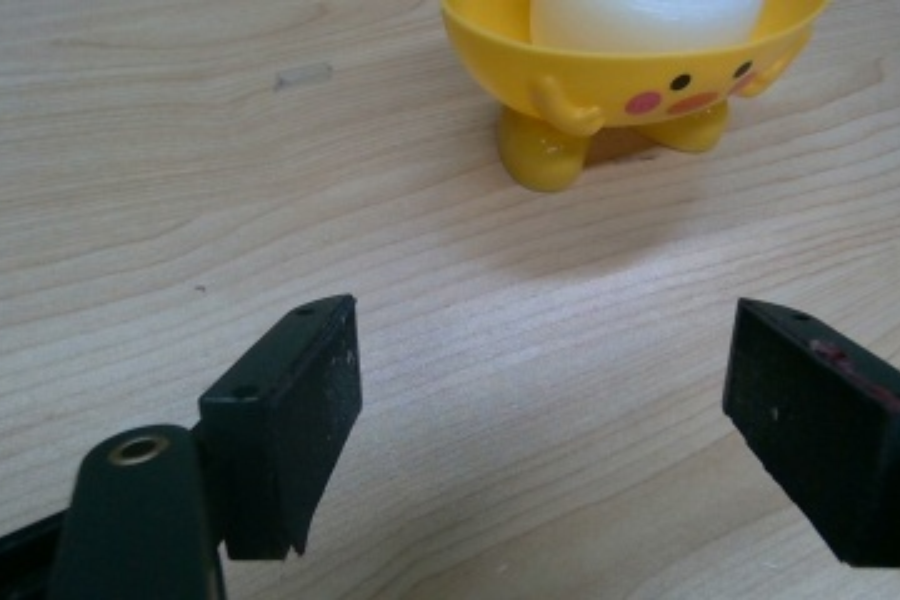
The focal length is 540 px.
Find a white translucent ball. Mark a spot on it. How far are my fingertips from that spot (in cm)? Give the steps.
Where the fingertips would meet: at (539, 331), depth ~ 11.2 cm
White translucent ball: at (591, 26), depth ~ 14.4 cm
Ahead = object depth - fingertip depth = 14.4 - 11.2 = 3.2 cm
Right of the fingertips ~ 1.7 cm
Down from the fingertips ~ -8.0 cm
Total distance = sqrt(ahead**2 + right**2 + down**2) = sqrt(3.2**2 + 1.7**2 + (-8.0)**2) = 8.8 cm
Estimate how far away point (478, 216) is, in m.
0.176
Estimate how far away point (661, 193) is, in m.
0.189
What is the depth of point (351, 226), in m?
0.169
